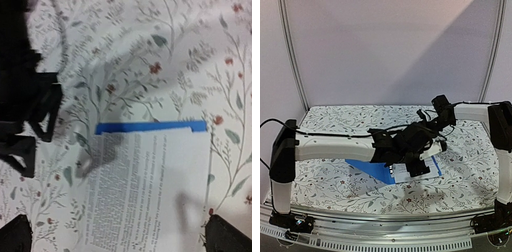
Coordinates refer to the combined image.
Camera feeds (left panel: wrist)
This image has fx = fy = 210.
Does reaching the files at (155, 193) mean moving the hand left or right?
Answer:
Right
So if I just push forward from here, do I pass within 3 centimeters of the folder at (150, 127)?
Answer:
No
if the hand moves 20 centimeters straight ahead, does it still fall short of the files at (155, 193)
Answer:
No
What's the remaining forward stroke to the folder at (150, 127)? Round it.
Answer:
About 0.18 meters
